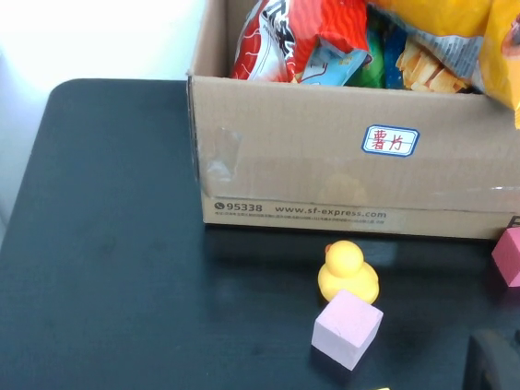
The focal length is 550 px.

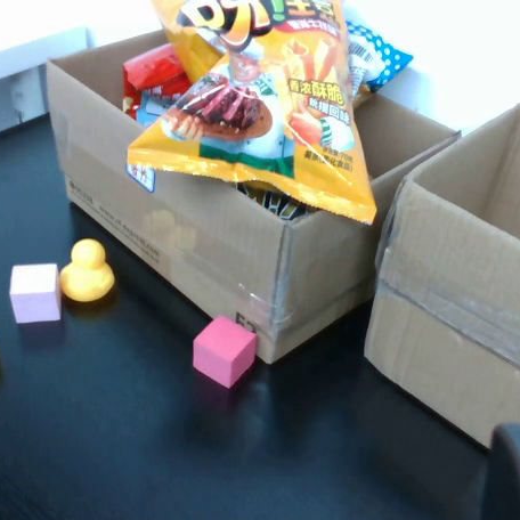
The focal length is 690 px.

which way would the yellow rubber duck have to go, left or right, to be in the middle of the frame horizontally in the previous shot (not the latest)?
left

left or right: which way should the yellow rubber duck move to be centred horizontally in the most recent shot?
right

